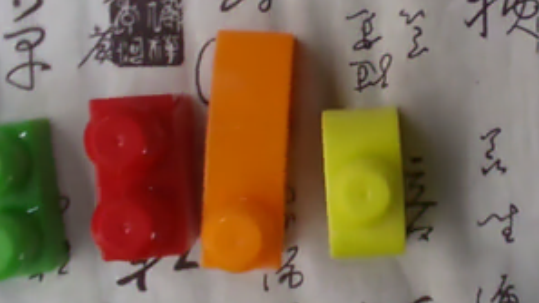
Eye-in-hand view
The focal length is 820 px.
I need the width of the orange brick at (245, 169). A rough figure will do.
3 cm.
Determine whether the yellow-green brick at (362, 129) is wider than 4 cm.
Nope.
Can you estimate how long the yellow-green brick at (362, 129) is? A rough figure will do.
6 cm.
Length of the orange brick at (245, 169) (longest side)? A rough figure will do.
9 cm.
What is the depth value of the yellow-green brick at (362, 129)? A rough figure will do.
32 cm.
